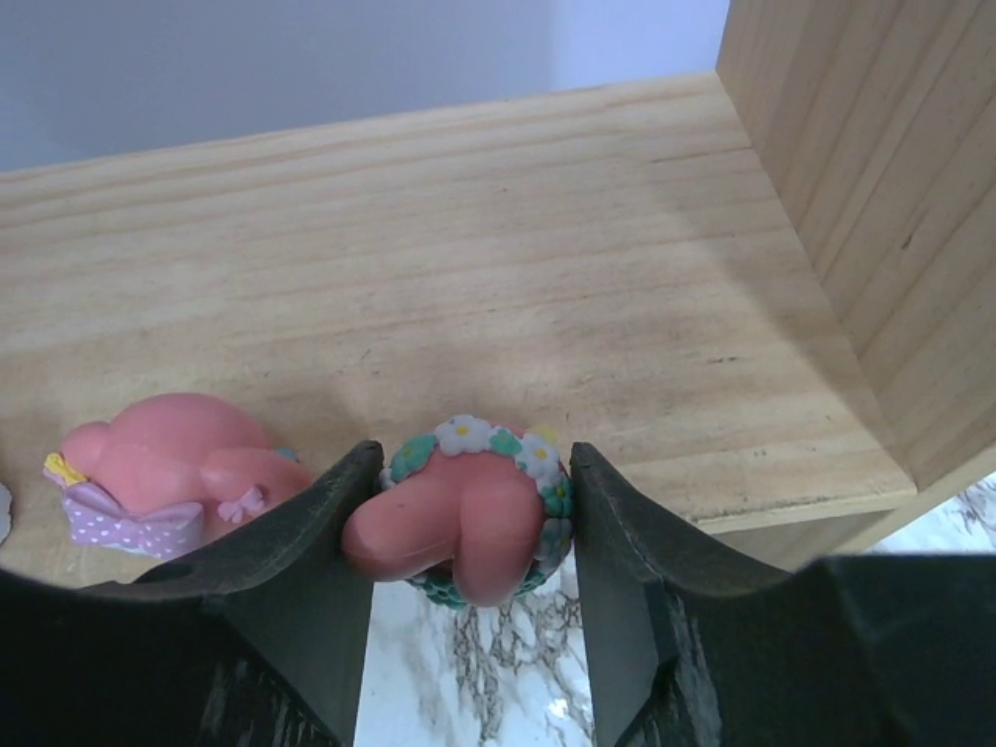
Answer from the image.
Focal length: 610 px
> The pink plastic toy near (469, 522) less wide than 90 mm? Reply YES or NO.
YES
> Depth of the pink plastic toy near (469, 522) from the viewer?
10.9 cm
